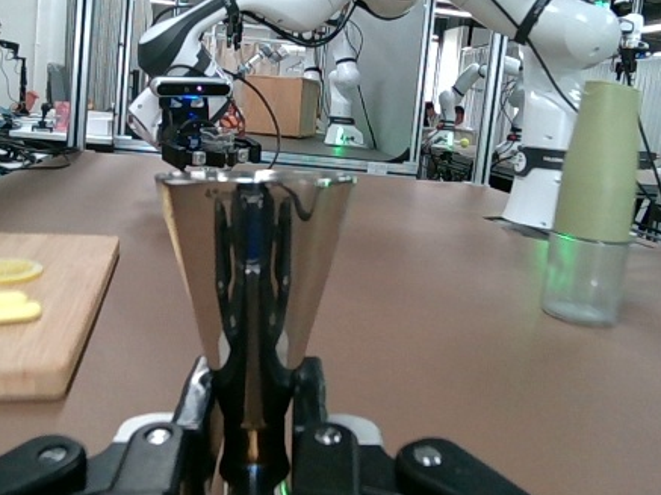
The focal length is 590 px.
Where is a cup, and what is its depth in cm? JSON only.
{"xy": [589, 238], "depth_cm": 55.2}
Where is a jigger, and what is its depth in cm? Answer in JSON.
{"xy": [256, 232], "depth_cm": 11.1}
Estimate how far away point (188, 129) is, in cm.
81.6
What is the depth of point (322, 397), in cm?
14.2
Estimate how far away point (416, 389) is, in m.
0.393
